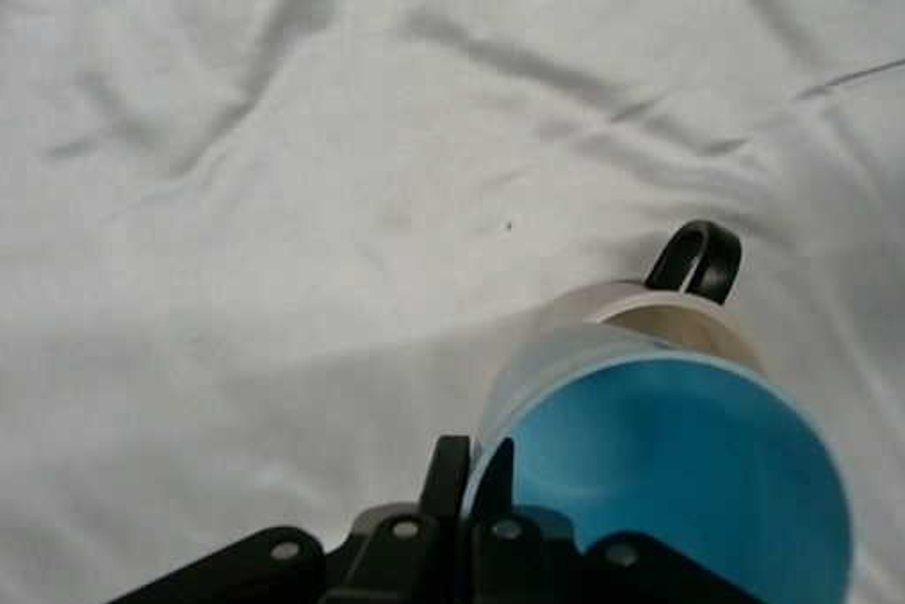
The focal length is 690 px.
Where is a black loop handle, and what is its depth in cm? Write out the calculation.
Location: (702, 250)
Edge pixels: (688, 291), (703, 221)
Apparent span = sqrt((703 - 688)^2 + (291 - 221)^2) = 72 px
Actual span ≈ 3.0 cm
Distance from the camera = focal length * actual span / apparent span = 690 * 3.0 / 72 = 28.8 cm
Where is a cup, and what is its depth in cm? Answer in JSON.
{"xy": [644, 414], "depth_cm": 20.5}
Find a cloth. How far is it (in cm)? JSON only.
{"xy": [303, 107], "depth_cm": 32.5}
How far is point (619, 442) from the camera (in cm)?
20.8
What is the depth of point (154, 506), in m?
0.327
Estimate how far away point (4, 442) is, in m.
0.323
